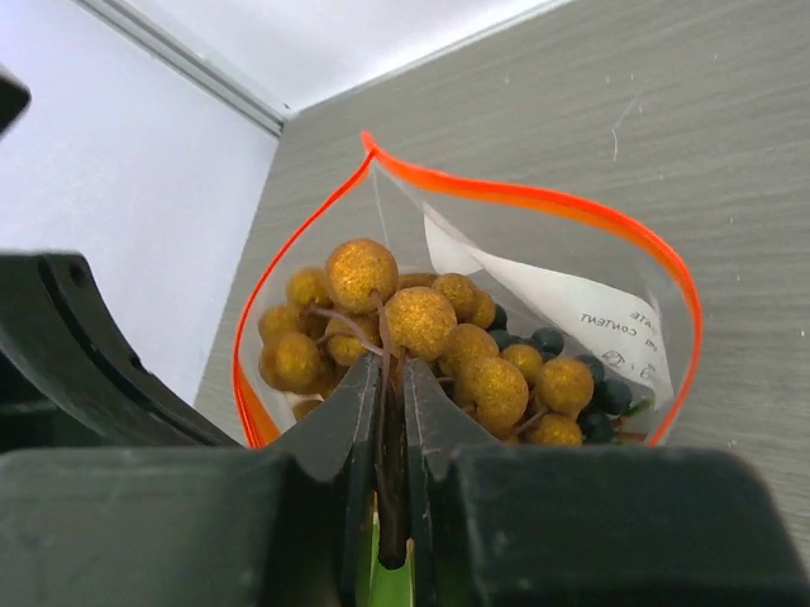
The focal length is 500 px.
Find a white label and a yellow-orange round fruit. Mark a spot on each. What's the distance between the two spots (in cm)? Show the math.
White label: pixel (611, 321), depth ≈ 21.2 cm
Yellow-orange round fruit: pixel (361, 268), depth ≈ 16.1 cm
Gap in the image plane ≈ 10.5 cm
Depth gap = 21.2 - 16.1 = 5.1 cm
Straight-line distance = √(gap in the image plane² + depth gap²) = √(10.5² + 5.1²) = 11.7 cm
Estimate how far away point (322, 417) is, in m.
0.096
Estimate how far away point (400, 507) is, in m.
0.103
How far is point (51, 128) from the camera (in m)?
0.618
